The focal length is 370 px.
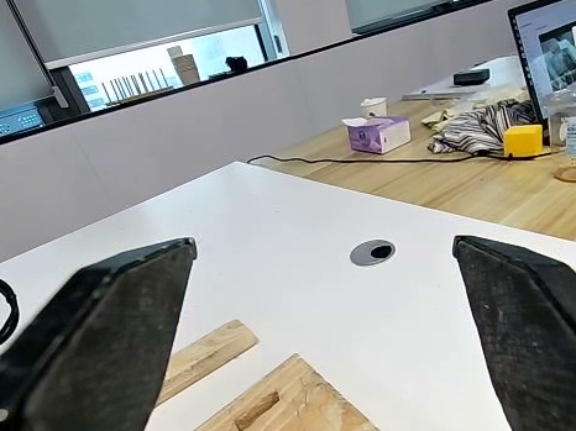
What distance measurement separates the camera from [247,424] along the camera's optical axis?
265 mm

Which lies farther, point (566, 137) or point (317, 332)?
point (566, 137)

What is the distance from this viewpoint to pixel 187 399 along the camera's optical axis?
0.350m

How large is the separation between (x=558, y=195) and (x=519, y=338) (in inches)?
21.09

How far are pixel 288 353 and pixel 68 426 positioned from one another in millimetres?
324

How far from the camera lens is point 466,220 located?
47.4 centimetres

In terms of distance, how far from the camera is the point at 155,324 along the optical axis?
0.081 metres

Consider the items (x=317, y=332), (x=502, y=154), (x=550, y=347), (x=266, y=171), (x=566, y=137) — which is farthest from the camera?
(x=266, y=171)

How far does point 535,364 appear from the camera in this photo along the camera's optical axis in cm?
6.1

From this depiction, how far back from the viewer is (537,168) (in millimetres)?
576

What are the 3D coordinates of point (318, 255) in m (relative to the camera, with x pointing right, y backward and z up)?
(0.043, -0.515, -0.055)

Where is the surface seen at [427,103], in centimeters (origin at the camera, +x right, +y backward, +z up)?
(44.8, -119.4, 36.2)

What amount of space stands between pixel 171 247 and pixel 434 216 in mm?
479

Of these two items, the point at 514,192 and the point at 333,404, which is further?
the point at 514,192

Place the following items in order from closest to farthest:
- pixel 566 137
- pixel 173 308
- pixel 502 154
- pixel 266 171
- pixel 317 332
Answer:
pixel 173 308, pixel 317 332, pixel 566 137, pixel 502 154, pixel 266 171

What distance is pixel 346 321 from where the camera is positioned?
377mm

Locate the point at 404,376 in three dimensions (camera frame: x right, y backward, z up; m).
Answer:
(0.096, -0.296, -0.132)

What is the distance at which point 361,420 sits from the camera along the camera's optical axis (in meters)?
0.242

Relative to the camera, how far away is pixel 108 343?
66 mm

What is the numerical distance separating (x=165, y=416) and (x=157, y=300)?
0.314 m

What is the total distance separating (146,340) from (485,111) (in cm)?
85.1

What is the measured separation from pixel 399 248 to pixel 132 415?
16.87 inches
